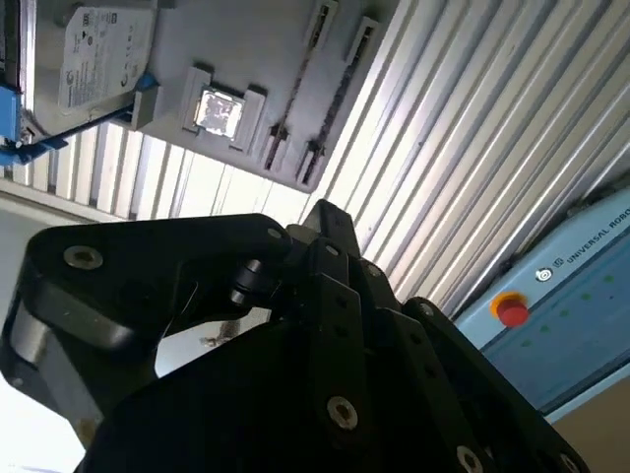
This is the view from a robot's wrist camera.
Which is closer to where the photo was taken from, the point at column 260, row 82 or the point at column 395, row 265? The point at column 260, row 82.
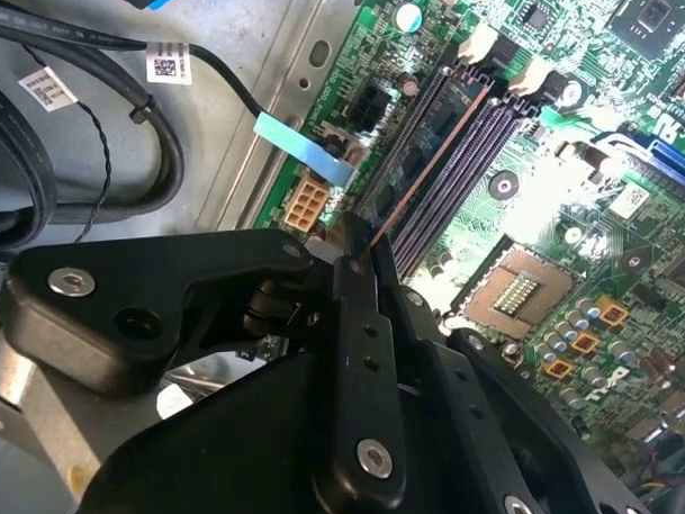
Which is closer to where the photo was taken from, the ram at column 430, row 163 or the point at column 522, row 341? The ram at column 430, row 163.
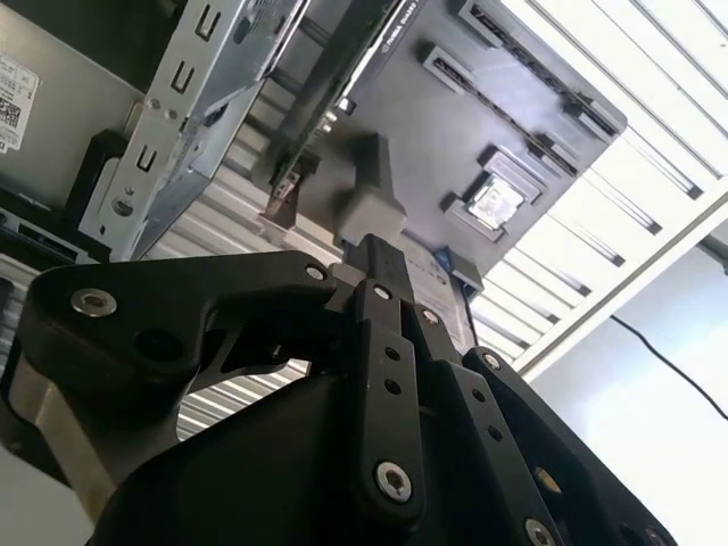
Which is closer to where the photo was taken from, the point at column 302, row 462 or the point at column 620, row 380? The point at column 302, row 462.
